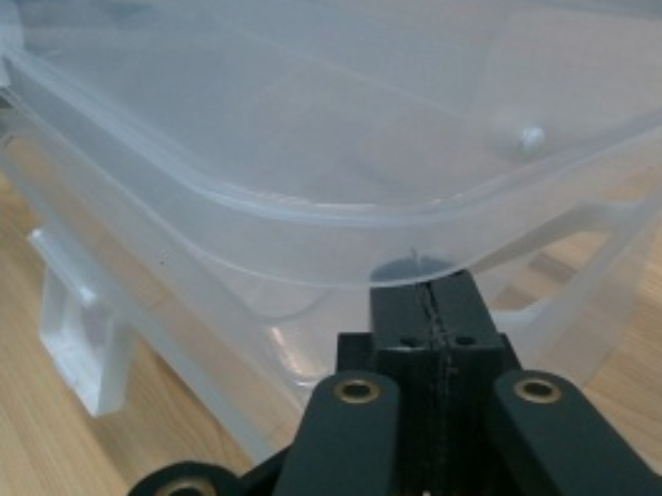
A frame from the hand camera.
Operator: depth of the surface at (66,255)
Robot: 22.1 centimeters
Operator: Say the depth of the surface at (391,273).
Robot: 10.8 centimeters
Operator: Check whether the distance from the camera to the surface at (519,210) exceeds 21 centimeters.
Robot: No
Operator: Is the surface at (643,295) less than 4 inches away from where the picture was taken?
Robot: No
